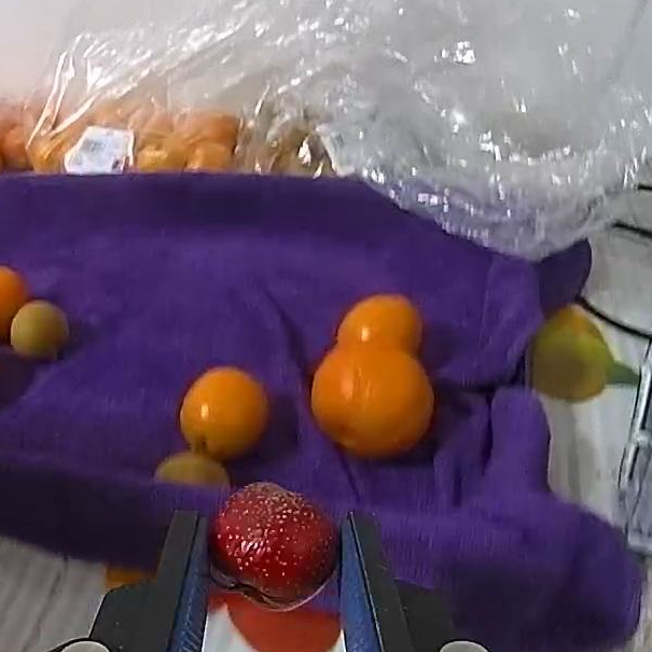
<question>If the larger orange at pixel 371,394 stays put, does the purple towel at pixel 174,278 need a nudge closer to the camera or farther from the camera to meet it?</question>
<answer>closer</answer>
<question>To get to the larger orange at pixel 371,394 in this view, which way must the purple towel at pixel 174,278 slide, left or right?</question>
<answer>right</answer>
<question>Is a finger opening of 10 cm wide enough for the larger orange at pixel 371,394? Reply YES or NO.</question>
<answer>YES</answer>
<question>Using the larger orange at pixel 371,394 as the origin, is the purple towel at pixel 174,278 up or down along the image's vertical axis?</question>
<answer>up</answer>
